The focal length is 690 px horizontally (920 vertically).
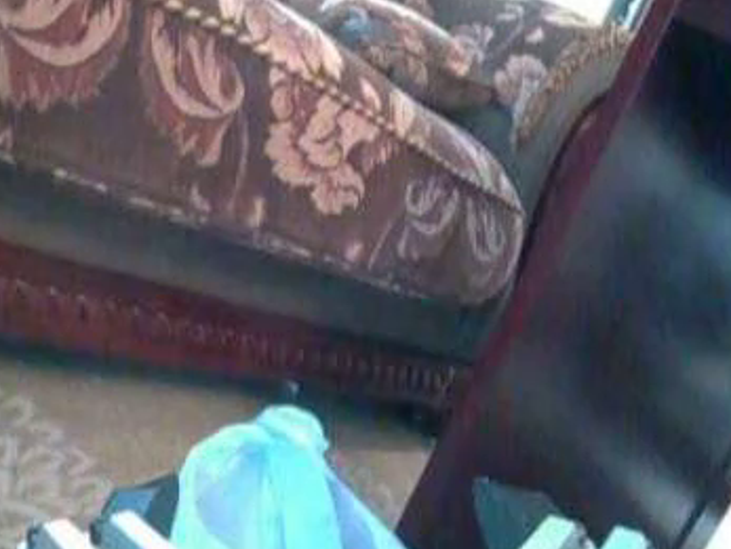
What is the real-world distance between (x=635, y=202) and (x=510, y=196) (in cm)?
43.4

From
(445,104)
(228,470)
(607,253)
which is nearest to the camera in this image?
(228,470)

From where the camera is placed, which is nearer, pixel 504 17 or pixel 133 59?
pixel 133 59

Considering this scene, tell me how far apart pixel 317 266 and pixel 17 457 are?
0.42 m

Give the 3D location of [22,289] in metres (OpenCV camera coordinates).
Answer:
(-0.405, 0.013, 0.772)

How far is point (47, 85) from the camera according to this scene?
63.6 cm

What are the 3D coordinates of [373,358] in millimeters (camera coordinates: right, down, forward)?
(12, 115, 1265)

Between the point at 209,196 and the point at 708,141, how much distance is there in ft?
1.97

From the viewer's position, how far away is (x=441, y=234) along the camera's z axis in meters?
1.10

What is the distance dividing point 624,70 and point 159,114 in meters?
0.49

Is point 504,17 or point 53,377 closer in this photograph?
point 53,377

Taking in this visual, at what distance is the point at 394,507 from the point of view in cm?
122.0

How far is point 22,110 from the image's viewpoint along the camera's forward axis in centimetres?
62.7

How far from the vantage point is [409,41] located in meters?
1.22

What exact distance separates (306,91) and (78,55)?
0.949 feet

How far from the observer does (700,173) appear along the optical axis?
2.909ft

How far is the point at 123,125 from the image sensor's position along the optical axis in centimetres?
69.7

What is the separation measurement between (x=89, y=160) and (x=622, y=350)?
70.3 cm

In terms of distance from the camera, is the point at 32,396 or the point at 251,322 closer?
the point at 32,396

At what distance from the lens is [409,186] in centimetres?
102.5

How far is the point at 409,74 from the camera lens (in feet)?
4.01

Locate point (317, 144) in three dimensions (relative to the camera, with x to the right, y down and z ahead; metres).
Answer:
(-0.064, -0.126, 0.879)

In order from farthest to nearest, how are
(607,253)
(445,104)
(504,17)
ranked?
(504,17) → (445,104) → (607,253)
